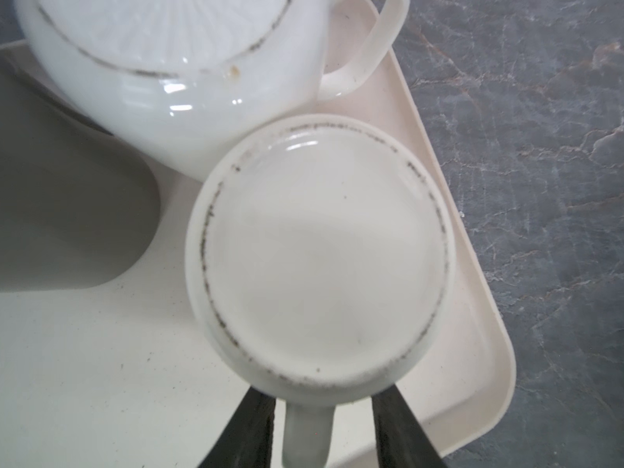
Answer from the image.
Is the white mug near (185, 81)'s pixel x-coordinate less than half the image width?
yes
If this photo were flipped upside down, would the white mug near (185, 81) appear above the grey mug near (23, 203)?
no
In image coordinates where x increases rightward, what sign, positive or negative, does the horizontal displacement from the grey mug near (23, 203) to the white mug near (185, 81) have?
positive
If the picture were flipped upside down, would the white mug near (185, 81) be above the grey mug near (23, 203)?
no
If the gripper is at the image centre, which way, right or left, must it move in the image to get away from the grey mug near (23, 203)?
right
